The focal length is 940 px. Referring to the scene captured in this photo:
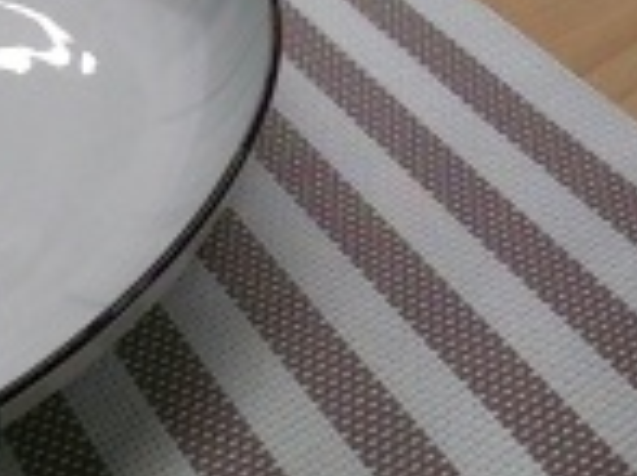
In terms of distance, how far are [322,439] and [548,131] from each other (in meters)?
0.085

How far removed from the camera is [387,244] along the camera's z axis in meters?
0.179

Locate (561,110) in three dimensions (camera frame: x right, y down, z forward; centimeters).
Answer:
(5.2, -2.7, 20.0)

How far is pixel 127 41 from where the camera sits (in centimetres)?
20.8

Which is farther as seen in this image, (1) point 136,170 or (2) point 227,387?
(1) point 136,170

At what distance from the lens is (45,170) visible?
7.57 inches

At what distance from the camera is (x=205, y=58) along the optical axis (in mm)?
193

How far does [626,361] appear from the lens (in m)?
0.159

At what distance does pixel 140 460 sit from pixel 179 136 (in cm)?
6.5

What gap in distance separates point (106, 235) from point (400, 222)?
0.183ft

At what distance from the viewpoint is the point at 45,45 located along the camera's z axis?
21.3 cm

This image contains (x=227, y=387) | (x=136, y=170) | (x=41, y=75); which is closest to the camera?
(x=227, y=387)

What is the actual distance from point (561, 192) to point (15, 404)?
11.1 cm

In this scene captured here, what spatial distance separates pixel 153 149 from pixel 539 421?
0.299ft

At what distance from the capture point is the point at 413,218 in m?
0.183

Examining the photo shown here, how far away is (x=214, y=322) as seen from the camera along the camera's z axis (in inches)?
6.68

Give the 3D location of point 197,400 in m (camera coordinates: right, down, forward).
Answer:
(-0.020, 0.028, 0.159)

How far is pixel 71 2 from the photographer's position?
21.8 cm

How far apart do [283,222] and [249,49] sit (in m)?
0.033

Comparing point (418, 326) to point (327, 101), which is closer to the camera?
point (418, 326)

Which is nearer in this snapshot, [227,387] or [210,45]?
[227,387]

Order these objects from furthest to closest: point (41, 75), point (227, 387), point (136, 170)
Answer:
point (41, 75), point (136, 170), point (227, 387)

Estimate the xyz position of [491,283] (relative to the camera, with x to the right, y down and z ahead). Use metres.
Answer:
(0.032, 0.008, 0.172)
